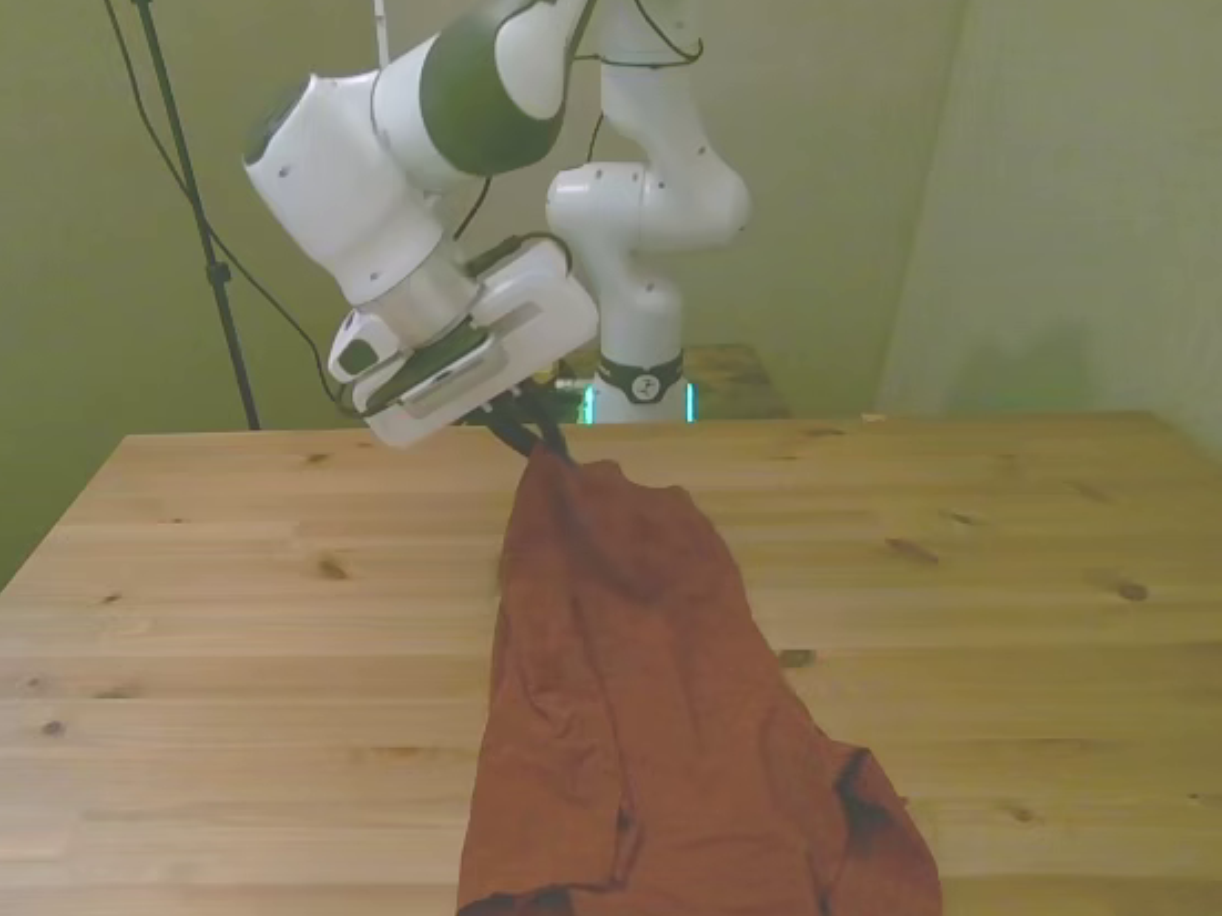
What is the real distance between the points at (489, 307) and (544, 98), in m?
0.15
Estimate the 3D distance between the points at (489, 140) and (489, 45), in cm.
5.4
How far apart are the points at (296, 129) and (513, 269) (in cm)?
17.2
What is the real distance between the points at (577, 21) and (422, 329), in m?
0.23
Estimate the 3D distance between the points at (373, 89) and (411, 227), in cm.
10.1
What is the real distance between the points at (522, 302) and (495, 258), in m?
0.04
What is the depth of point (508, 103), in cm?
54.1
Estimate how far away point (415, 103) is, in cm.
56.6
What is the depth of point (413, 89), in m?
0.57
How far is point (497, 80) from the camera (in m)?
0.54
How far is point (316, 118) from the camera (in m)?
0.55
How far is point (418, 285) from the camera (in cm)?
60.3
